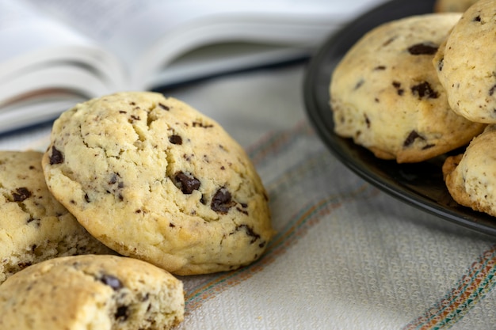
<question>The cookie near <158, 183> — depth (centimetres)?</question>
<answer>30.2</answer>
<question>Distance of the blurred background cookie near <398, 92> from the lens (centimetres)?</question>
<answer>32.4</answer>
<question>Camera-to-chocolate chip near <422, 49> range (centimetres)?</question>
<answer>33.0</answer>
